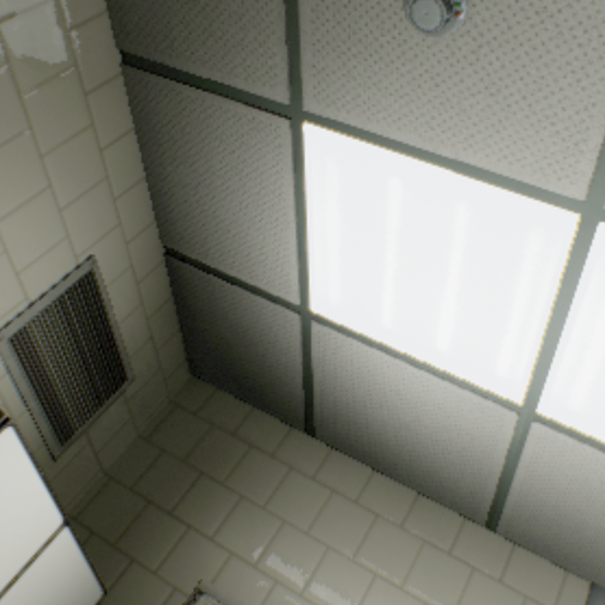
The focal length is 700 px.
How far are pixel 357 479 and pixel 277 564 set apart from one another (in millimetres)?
562

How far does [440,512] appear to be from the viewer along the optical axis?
3477 mm

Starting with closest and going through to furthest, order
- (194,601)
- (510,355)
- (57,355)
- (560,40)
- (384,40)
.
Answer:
(560,40) → (384,40) → (510,355) → (57,355) → (194,601)

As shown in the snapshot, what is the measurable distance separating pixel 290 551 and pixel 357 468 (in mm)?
527

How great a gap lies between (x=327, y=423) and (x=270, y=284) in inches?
35.6

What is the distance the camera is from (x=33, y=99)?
237cm

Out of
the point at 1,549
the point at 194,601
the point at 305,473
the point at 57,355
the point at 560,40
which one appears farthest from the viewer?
the point at 305,473

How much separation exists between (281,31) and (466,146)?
2.22 feet

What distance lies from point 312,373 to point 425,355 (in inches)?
29.3

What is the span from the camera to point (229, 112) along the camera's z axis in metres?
2.47

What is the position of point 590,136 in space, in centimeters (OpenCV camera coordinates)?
(77, -45, 176)

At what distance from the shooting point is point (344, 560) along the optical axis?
3350mm

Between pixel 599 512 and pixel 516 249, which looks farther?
pixel 599 512

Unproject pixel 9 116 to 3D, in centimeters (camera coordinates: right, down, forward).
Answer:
(-96, -63, 233)

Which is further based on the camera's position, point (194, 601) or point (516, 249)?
point (194, 601)

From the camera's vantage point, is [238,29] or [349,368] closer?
[238,29]

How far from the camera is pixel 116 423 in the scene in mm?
3624

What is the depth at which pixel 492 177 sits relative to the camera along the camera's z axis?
6.69 ft

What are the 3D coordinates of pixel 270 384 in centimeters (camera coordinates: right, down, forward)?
(-14, 40, 363)

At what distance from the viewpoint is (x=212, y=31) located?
7.42 feet

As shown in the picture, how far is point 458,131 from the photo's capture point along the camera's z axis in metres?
1.98

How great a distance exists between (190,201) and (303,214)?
1.94 ft

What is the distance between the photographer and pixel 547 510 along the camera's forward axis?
118 inches
